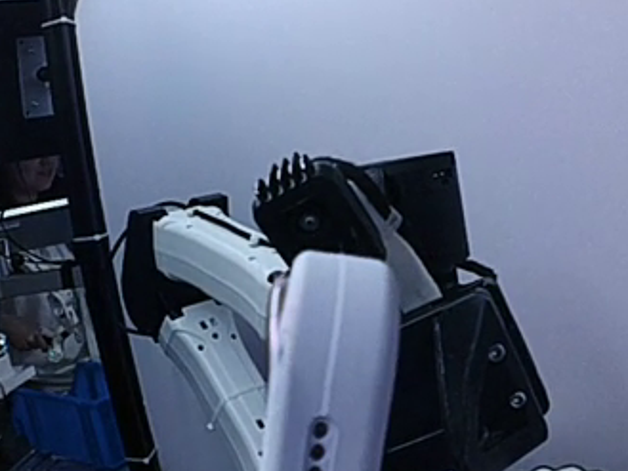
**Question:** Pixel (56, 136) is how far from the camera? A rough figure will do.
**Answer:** around 719mm

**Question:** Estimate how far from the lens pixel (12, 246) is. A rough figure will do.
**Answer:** around 857mm

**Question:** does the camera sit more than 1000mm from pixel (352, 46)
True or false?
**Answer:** false

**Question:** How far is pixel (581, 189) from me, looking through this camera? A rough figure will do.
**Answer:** around 658mm

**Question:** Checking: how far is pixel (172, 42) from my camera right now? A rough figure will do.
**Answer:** around 701mm

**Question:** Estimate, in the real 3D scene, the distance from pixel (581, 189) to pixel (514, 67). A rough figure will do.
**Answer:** around 148mm

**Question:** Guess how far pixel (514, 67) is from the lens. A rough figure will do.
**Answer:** around 651mm

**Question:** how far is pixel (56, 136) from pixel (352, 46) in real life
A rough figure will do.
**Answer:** around 355mm

